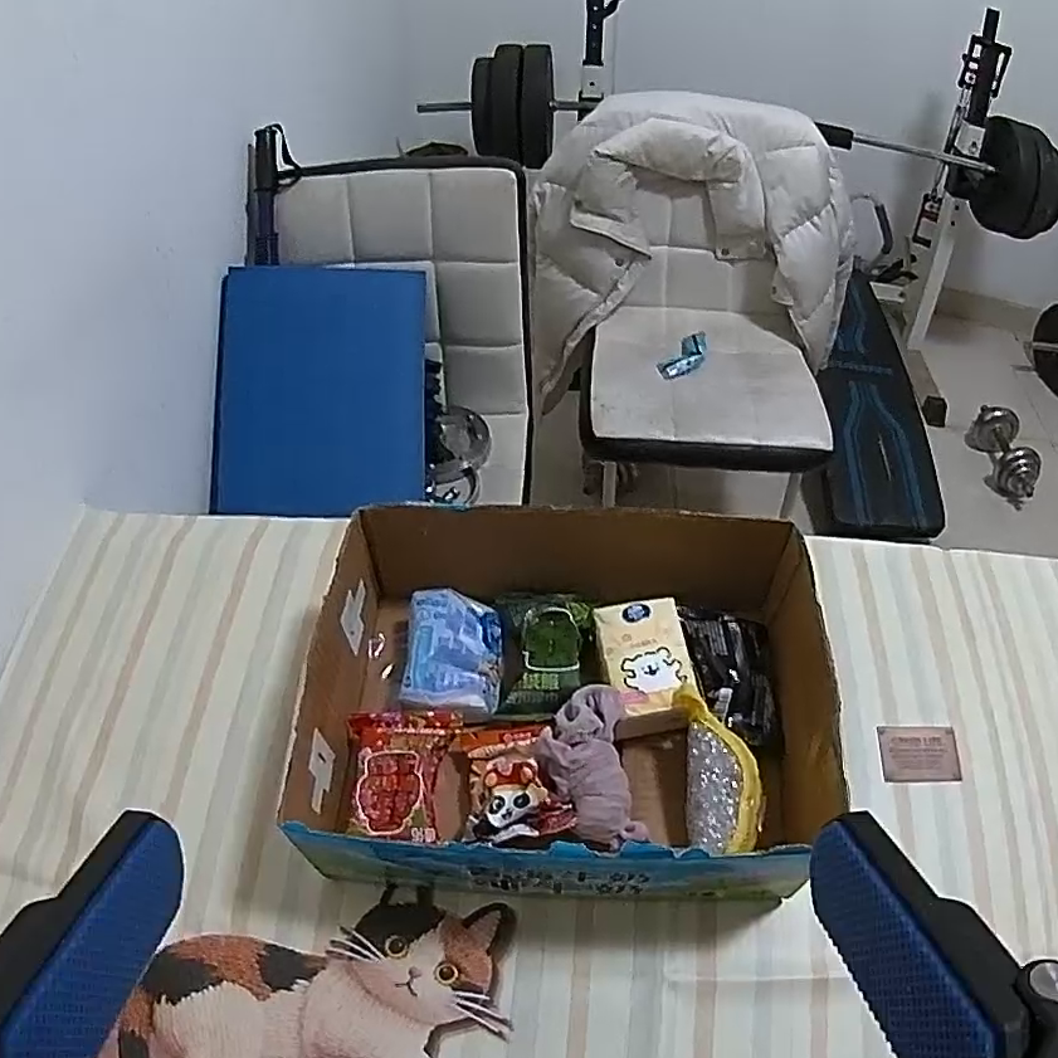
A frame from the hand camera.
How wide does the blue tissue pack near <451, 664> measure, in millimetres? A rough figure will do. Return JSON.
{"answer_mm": 75}

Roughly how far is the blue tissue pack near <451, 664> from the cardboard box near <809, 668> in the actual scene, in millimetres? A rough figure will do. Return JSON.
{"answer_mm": 257}

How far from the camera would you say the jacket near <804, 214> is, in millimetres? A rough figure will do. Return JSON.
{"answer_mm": 1193}

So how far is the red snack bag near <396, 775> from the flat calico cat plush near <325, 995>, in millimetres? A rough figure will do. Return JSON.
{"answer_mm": 163}

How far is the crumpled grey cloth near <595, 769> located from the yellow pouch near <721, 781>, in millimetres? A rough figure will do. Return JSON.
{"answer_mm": 86}

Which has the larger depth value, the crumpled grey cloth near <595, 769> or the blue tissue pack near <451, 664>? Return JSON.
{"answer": "blue tissue pack"}

